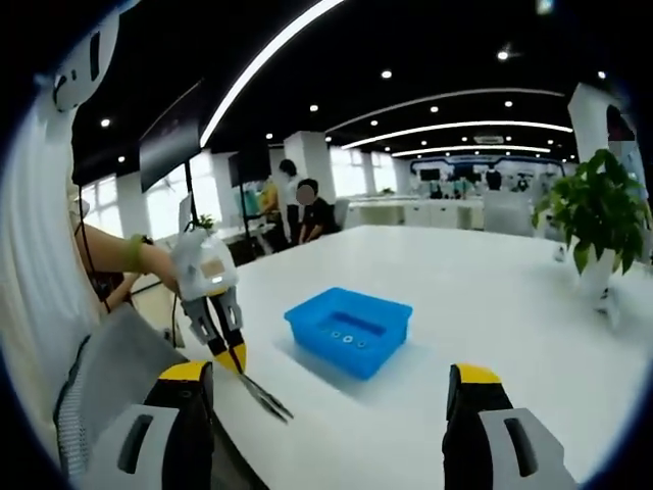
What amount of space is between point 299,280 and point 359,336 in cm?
32.1

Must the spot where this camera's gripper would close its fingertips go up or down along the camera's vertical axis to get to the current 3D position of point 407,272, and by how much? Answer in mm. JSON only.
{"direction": "up", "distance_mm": 33}

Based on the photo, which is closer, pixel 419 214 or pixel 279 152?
pixel 419 214

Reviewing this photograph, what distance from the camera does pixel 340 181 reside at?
5.134 meters

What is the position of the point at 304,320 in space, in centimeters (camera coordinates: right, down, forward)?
(-4.4, 10.1, 36.2)

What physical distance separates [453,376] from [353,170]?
5.793m

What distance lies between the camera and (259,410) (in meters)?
0.209

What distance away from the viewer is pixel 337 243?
0.985 metres

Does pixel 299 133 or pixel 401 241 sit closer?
pixel 401 241

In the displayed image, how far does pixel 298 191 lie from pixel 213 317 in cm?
190.4

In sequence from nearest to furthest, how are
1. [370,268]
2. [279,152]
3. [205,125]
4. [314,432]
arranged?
[314,432] < [370,268] < [205,125] < [279,152]

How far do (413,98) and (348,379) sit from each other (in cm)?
409.3

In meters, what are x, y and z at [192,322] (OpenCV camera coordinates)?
(-0.177, 0.078, 0.230)

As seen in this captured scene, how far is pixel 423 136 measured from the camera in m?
4.580

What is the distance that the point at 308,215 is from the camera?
7.488ft

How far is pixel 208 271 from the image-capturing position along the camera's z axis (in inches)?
8.01

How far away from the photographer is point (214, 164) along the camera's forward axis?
3.747 meters

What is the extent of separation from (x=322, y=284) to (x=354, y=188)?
5.265m

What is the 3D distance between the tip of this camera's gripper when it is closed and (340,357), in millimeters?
153

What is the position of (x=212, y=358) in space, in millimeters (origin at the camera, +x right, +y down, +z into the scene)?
(-203, 168, 307)

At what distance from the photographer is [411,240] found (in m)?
0.873

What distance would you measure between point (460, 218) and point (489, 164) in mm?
3243

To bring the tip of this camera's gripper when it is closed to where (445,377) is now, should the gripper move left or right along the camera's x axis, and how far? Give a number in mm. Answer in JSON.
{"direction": "right", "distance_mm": 143}

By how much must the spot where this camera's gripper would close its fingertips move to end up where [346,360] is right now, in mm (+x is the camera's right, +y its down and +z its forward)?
(17, 66, 131)

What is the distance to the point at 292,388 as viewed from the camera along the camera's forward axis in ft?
0.808

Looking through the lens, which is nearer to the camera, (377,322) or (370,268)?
(377,322)

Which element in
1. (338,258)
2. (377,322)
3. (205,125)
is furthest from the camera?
(205,125)
